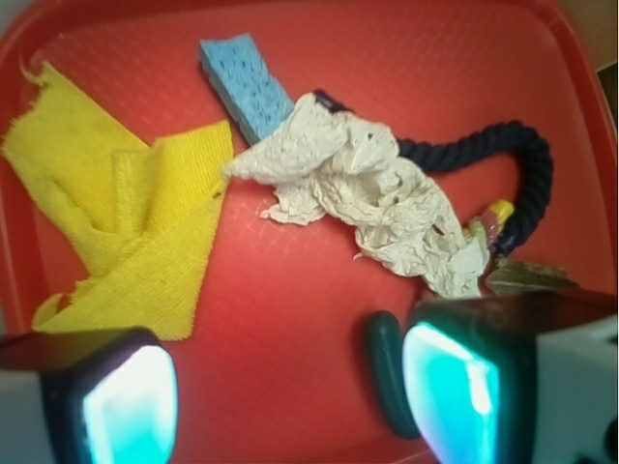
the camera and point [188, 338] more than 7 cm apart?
yes

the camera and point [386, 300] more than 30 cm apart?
no

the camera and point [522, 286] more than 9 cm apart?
yes

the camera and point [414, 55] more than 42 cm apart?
no

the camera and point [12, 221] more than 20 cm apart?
no

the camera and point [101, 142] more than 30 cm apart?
no

